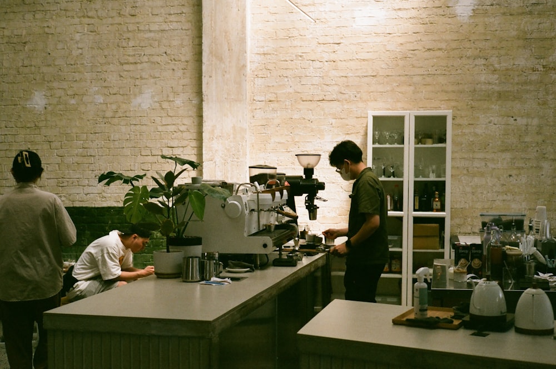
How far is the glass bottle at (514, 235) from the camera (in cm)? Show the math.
Opposite edges: (514, 223), (509, 245)
True size ≈ 16.0 cm
Apparent size = √((514 - 509)² + (245 - 223)²) = 23 px
Focal length ≈ 550 px
Distance from the camera = focal length · true size / apparent size = 550 · 16.0 / 23 = 382.6 cm
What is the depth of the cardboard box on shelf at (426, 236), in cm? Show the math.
Opposite edges: (413, 236), (439, 236)
True size ≈ 26.3 cm
Apparent size = 439 - 413 = 26 px
Distance from the camera = focal length · true size / apparent size = 550 · 26.3 / 26 = 556.3 cm
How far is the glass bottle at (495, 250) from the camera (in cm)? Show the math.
Opposite edges: (494, 225), (494, 280)
True size ≈ 33.9 cm
Apparent size = 280 - 225 = 55 px
Distance from the camera = focal length · true size / apparent size = 550 · 33.9 / 55 = 339.0 cm
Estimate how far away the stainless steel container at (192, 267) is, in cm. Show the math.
Opposite edges: (191, 255), (191, 282)
True size ≈ 15.7 cm
Apparent size = 282 - 255 = 27 px
Distance from the camera = focal length · true size / apparent size = 550 · 15.7 / 27 = 319.8 cm
